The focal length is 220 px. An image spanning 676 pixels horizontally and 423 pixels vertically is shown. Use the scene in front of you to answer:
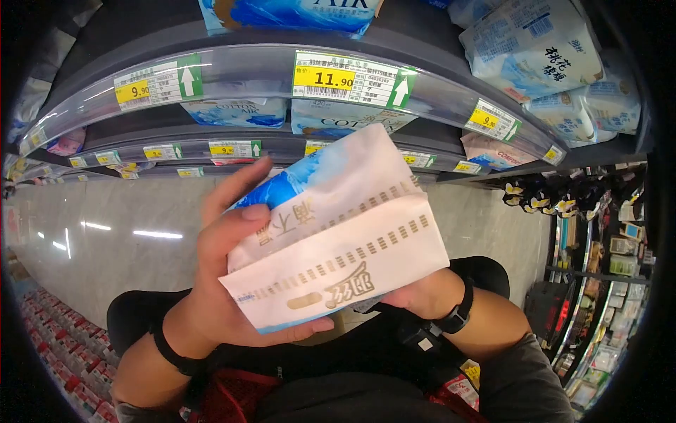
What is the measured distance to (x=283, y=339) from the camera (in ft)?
0.470

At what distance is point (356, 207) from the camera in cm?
9.3

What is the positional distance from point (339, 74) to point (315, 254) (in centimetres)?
12.5

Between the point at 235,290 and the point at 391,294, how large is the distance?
6.52 inches

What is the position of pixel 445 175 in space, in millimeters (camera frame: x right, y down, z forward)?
(392, -94, 669)

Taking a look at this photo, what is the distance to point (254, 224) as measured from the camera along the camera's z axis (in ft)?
0.336

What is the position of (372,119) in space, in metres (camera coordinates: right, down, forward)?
(0.050, -0.104, 0.252)

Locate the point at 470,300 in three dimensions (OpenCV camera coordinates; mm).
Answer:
(170, 120, 207)

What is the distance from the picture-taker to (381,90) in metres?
0.150

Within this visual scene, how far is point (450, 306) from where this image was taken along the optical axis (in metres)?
0.203

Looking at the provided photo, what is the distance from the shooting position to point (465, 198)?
33.95 inches

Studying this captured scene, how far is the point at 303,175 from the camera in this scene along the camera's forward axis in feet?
0.355

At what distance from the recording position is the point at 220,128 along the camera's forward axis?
0.990ft

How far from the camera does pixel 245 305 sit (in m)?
0.109
